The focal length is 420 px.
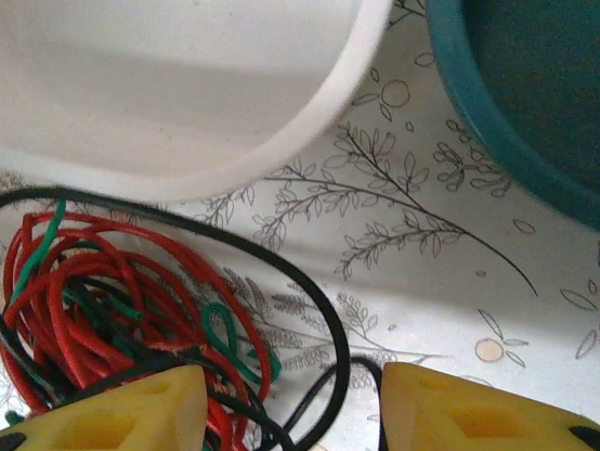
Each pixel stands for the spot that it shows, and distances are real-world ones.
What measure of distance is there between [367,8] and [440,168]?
7.2 centimetres

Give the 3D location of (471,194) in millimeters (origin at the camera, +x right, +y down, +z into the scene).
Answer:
(55, -10, 137)

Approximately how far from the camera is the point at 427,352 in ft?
0.473

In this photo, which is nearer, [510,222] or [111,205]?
[510,222]

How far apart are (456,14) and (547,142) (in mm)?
73

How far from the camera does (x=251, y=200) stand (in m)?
0.154

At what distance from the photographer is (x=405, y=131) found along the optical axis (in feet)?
0.459

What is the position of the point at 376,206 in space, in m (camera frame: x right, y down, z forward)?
(0.026, -0.006, 0.144)

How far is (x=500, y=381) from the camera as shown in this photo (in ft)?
0.457

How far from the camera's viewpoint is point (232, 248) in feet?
0.518

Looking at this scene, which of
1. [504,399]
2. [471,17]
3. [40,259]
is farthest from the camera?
[40,259]

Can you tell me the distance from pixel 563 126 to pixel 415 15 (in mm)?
57

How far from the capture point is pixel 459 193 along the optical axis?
0.451 ft

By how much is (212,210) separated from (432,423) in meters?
0.113

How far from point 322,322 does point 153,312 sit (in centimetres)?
6.2

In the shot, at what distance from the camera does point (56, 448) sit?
6.0 cm

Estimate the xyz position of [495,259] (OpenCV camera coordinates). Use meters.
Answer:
(0.063, 0.011, 0.137)

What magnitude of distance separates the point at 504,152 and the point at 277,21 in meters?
0.102

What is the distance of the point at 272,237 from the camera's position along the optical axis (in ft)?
0.505

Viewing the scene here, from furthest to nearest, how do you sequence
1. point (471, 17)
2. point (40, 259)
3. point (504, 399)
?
point (40, 259) > point (471, 17) > point (504, 399)

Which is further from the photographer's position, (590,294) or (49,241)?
(49,241)

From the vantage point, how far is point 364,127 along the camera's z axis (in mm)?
143
